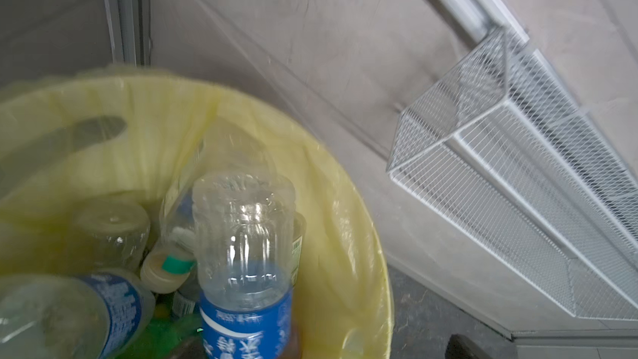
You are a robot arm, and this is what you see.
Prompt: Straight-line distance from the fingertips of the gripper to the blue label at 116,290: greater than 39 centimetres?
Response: nope

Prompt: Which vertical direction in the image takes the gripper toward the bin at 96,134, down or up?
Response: up

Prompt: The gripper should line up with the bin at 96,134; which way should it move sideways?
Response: left

